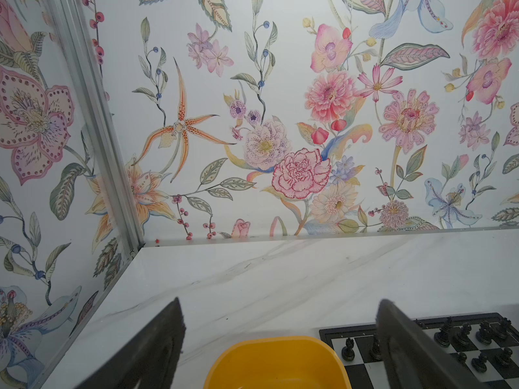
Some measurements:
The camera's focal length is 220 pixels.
<question>Could you check if the yellow tray near <287, 362> is to the left or right of the tiny black pawn near <503, 358> in this image?
[1] right
[2] left</question>
<answer>[2]</answer>
<question>Down or up — which way should the gripper shift in the frame to approach the tiny black pawn near <503, 358>?
[1] up
[2] down</question>
<answer>[2]</answer>
<question>Right or left: which way would the small black pawn near <347, 353> need to move to be horizontally centred in the frame?
[1] right
[2] left</question>
<answer>[2]</answer>
